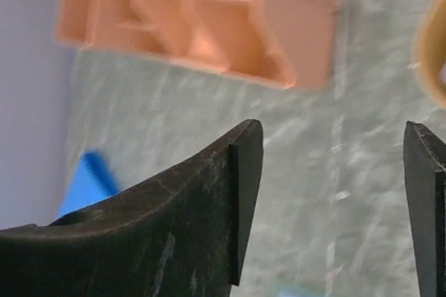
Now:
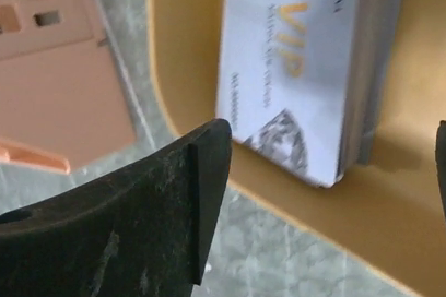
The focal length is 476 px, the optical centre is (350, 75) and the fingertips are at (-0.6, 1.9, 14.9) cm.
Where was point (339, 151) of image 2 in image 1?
out of view
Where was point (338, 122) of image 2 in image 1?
out of view
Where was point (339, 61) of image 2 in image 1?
out of view
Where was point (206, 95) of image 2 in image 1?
[440, 57]
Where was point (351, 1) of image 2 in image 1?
out of view
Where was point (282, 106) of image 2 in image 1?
out of view
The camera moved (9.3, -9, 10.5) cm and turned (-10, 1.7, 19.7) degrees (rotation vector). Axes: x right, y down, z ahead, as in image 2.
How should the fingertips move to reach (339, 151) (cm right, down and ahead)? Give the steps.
Match in image 1: out of view, so can't triangulate
Depth by eye ≈ 16.2 cm
Right of the camera = (x - centre x) · depth / focal length = (339 - 350) · 16.2 / 476 = -0.4 cm
Down from the camera = (y - centre y) · depth / focal length = (151 - 75) · 16.2 / 476 = 2.6 cm
Offset = (right, down, depth) - fingertips = (-0.4, 2.6, 16.2) - (-0.6, 1.9, 14.9) = (0.2, 0.7, 1.3) cm
Between the fingers? maybe
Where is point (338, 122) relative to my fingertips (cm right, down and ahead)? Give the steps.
Match in image 1: out of view, so can't triangulate
Depth by eye ≈ 15.8 cm
Right of the camera = (x - centre x) · depth / focal length = (338 - 350) · 15.8 / 476 = -0.4 cm
Down from the camera = (y - centre y) · depth / focal length = (122 - 75) · 15.8 / 476 = 1.6 cm
Offset = (right, down, depth) - fingertips = (-0.4, 1.6, 15.8) - (-0.6, 1.9, 14.9) = (0.2, -0.3, 0.9) cm
Between the fingers? maybe
